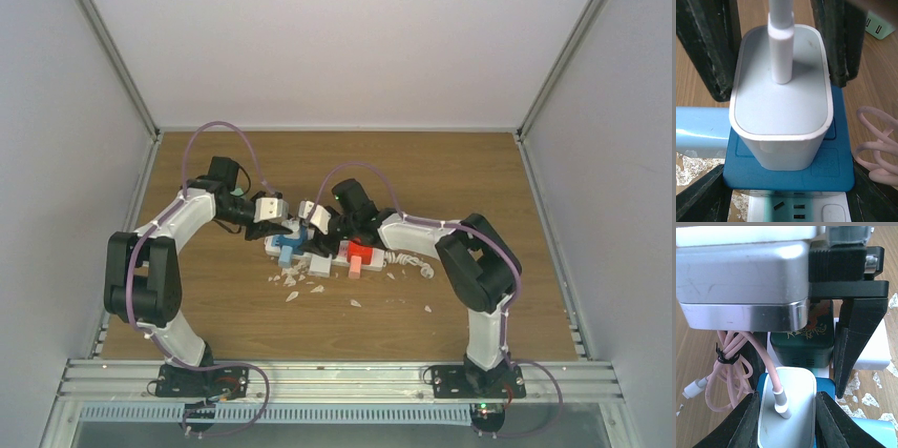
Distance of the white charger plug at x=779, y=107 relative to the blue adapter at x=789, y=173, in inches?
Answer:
1.7 in.
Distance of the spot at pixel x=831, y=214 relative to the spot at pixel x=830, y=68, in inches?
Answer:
4.4 in.
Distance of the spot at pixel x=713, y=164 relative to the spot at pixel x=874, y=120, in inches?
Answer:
6.6 in.
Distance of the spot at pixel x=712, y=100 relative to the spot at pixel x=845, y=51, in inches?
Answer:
7.1 in.
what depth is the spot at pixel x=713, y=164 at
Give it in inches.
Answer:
6.6 in.
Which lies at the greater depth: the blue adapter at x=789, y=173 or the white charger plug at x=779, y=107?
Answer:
The blue adapter.
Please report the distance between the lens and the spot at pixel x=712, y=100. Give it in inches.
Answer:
7.8 in.
